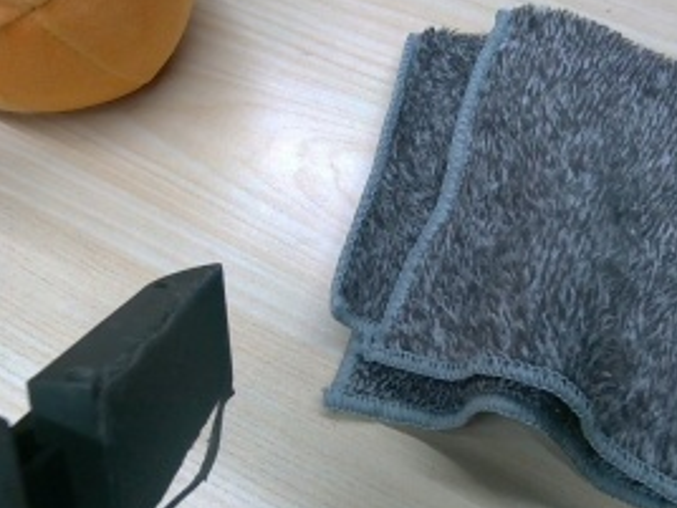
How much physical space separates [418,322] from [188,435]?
9.4 cm

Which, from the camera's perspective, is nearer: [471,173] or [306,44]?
[471,173]

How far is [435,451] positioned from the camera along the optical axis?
16.7 centimetres

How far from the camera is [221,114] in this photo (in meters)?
0.23

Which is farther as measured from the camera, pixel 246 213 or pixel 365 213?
pixel 246 213

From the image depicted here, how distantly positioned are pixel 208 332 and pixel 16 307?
0.14 m

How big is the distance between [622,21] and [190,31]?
0.19 m

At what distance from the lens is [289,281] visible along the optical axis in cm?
19.5

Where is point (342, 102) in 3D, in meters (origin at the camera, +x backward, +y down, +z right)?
(-0.226, -0.062, 0.002)

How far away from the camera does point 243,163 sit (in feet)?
0.72

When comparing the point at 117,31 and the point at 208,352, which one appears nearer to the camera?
the point at 208,352

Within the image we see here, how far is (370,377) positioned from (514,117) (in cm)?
10.1

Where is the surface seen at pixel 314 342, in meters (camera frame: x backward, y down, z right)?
(-0.185, 0.029, -0.007)

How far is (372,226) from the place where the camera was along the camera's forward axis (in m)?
0.18

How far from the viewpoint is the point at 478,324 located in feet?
0.49

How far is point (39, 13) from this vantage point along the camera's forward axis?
176mm

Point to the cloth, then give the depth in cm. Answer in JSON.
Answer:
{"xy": [582, 238], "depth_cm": 14.6}

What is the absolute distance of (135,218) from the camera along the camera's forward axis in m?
0.21
